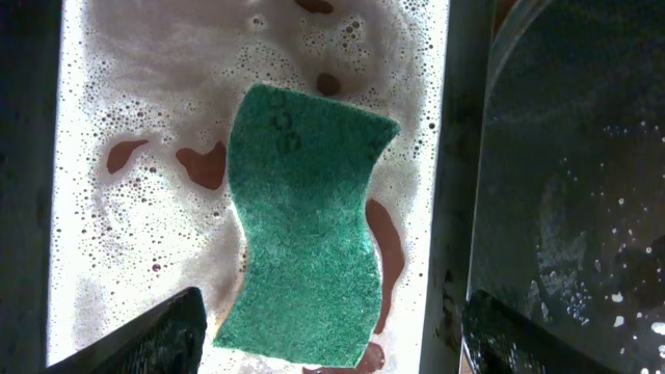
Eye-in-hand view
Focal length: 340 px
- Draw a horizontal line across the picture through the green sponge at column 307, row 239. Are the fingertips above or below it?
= Below.
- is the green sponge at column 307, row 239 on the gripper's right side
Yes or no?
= No.
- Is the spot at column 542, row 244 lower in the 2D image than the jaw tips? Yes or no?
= No.
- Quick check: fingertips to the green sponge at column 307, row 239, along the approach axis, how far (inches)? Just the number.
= 1.9
